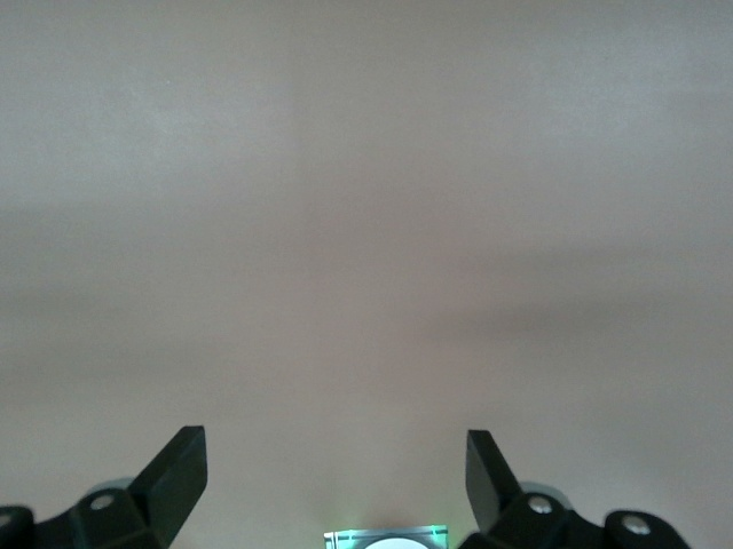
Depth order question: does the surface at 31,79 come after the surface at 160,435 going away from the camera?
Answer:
no
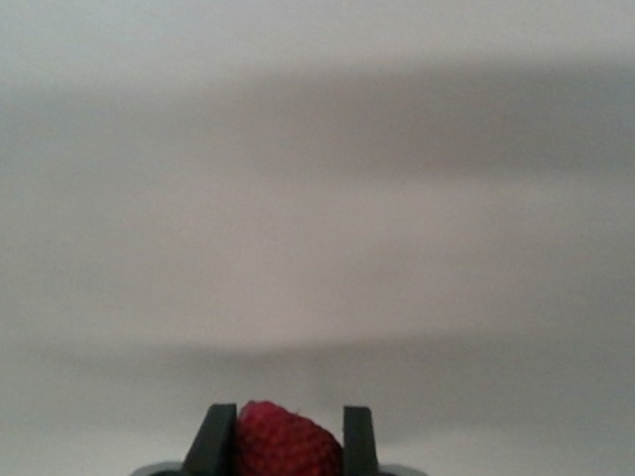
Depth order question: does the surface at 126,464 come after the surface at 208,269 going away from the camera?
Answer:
yes
